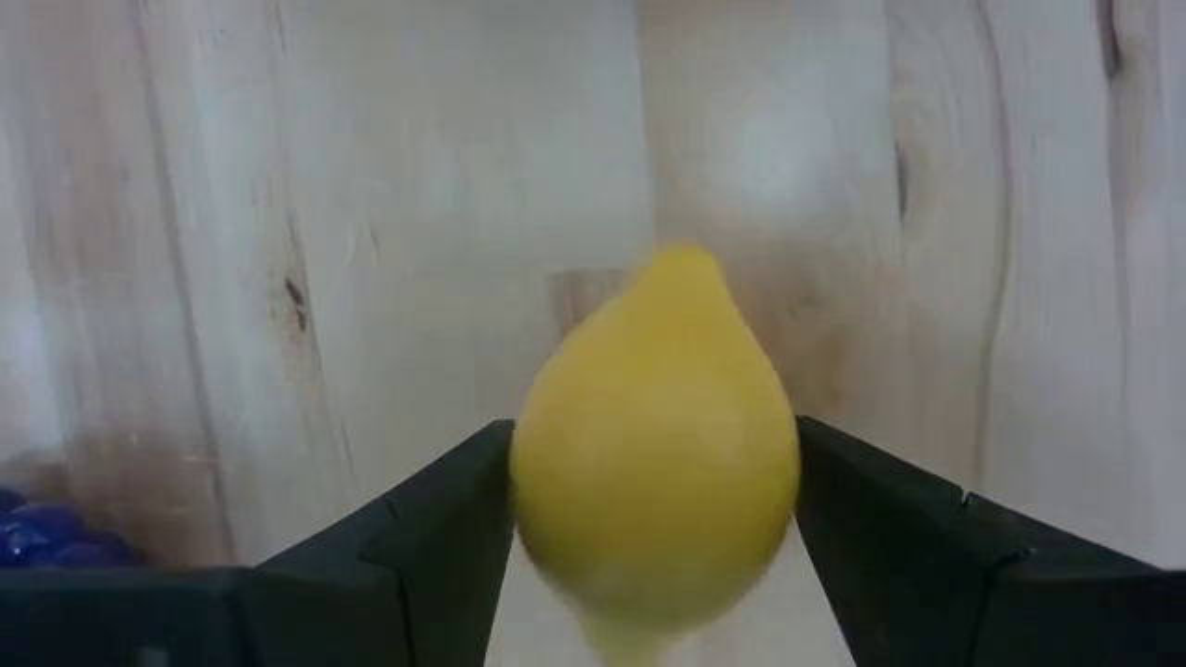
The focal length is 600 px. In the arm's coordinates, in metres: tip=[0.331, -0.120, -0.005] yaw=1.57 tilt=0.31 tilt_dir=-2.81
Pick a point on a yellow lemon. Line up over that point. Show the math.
Yellow lemon: at (653, 441)
Where the gripper would land: (653, 439)
Offset right in the picture ~ 0.000 m
Offset up in the picture ~ 0.007 m
Picture right, in the arm's axes = (cos(yaw), sin(yaw)) = (cos(1.57), sin(1.57)) = (0.001, 1.000)
Picture up, in the arm's axes = (-sin(yaw), cos(yaw)) = (-1.000, 0.001)
Move = offset right * picture right + offset up * picture up = 0.000 * (0.001, 1.000) + 0.007 * (-1.000, 0.001) = (-0.007, 0.000) m
New position = tip + move = (0.331, -0.120) + (-0.007, 0.000) = (0.324, -0.120) m
Length of the move = sqrt((-0.007)**2 + 0.000**2) = 0.007 m
Lined up before moving (within 0.02 m)? 0.007 < 0.02, so yes
